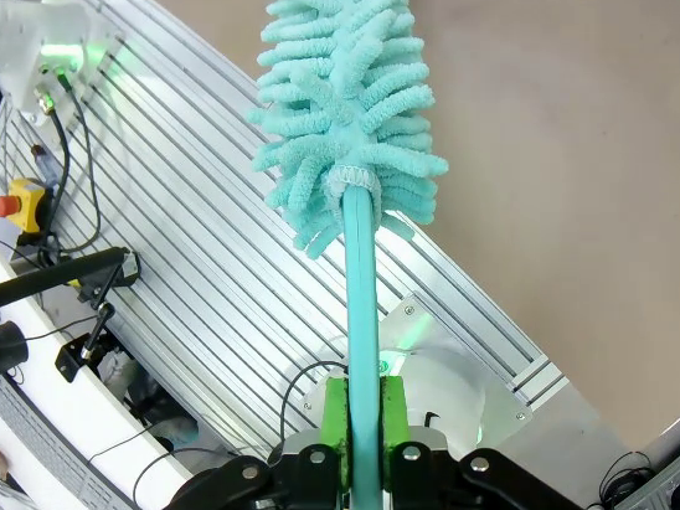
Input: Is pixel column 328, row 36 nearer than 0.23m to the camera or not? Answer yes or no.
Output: yes
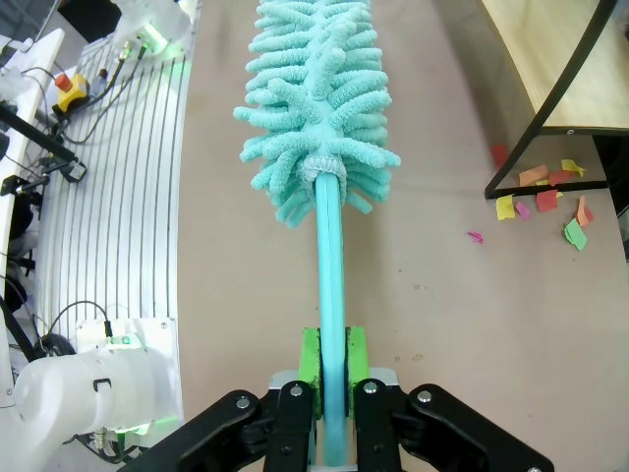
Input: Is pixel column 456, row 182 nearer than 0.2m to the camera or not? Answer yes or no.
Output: no
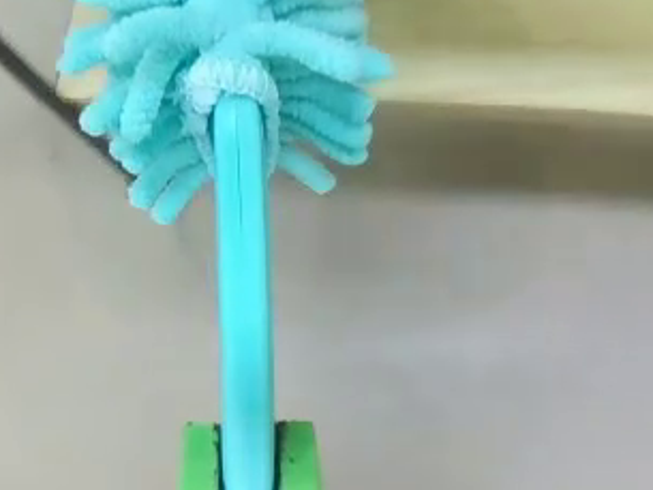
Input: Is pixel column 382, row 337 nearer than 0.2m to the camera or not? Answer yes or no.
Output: no
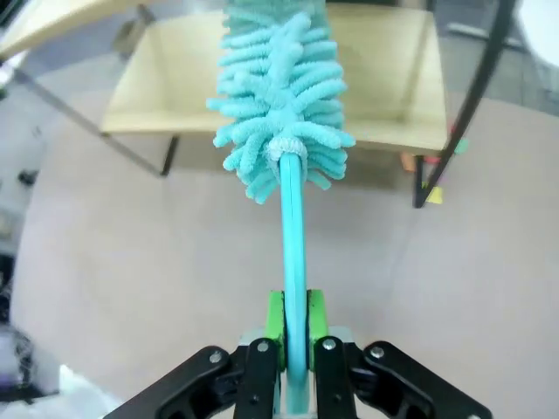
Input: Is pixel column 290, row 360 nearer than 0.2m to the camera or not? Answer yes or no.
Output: yes
